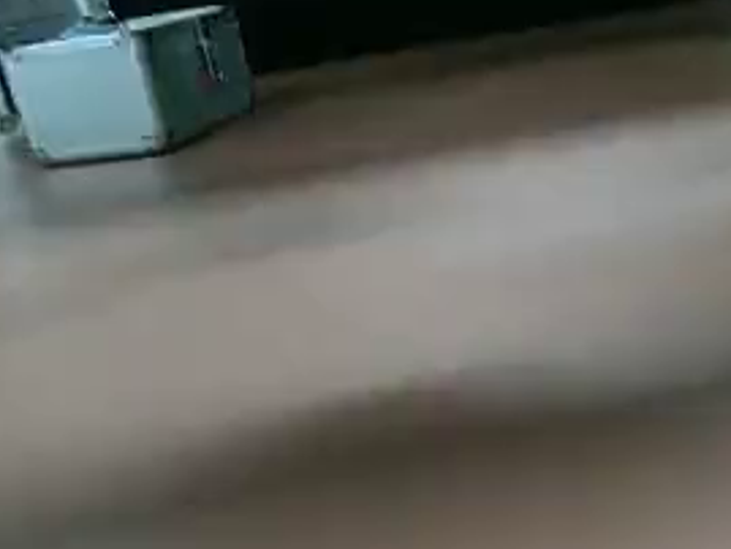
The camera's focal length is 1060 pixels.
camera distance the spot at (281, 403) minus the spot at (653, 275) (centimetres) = -7.0
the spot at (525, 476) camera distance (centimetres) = 35.1
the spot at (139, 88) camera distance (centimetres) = 110.8
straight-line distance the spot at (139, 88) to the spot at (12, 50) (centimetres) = 14.2
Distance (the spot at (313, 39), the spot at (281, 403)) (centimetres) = 129.3
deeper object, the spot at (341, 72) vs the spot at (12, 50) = spot at (341, 72)
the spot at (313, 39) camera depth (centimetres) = 167.7
